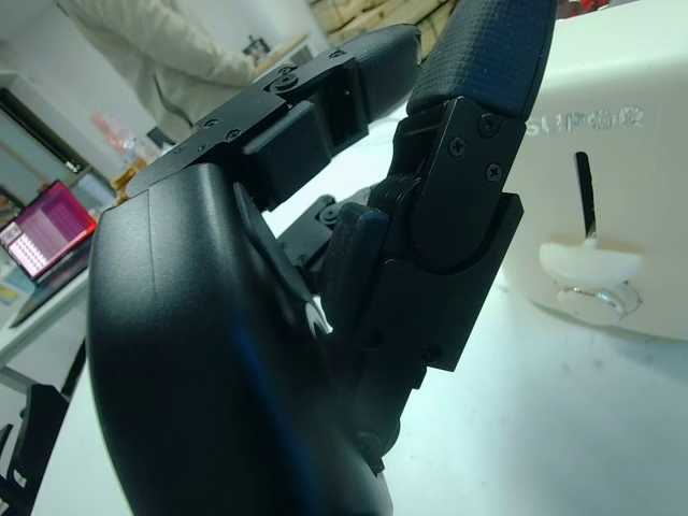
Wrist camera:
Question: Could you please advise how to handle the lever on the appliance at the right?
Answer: Press gently on the rounded tab and move it straight along its vertical slot, without pushing it sideways.

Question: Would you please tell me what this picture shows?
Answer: It shows a close view of a black mechanical hand over a white table, with a cream-coloured appliance marked SUPOR on the right, an open laptop with a pinkish screen on the left, and someone in light clothing in the background.

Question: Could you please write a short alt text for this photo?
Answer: A black robotic hand reaches over a white table beside a pale SUPOR appliance with a slotted lever.

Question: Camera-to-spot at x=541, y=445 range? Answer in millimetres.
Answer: Approx. 156 mm

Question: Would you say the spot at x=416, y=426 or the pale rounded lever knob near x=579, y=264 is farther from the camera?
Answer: The spot at x=416, y=426

